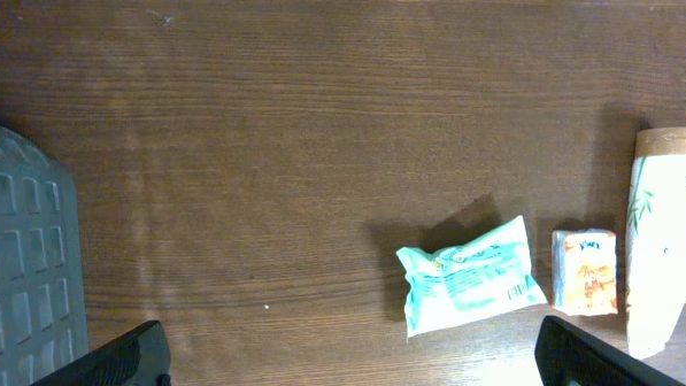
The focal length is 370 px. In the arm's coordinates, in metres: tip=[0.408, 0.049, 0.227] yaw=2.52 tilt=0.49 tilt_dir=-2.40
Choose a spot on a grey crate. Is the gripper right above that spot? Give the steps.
Grey crate: at (27, 264)
Spot straight below the gripper: (322, 251)
Offset right in the image ≈ -0.183 m
Offset up in the image ≈ -0.002 m
Image right, in the arm's axes = (cos(yaw), sin(yaw)) = (cos(2.52), sin(2.52)) = (-0.813, 0.582)
Image up, in the arm's axes = (-sin(yaw), cos(yaw)) = (-0.582, -0.813)
Move = offset right × image right + offset up × image up = -0.183 × (-0.813, 0.582) + (-0.002) × (-0.582, -0.813) = (0.150, -0.105) m
New position = tip + move = (0.408, 0.049) + (0.150, -0.105) = (0.558, -0.056) m
Length of the move = √(0.150² + (-0.105)²) = 0.183 m
Lined up (within 0.02 m)? 0.183 ≥ 0.02, so no
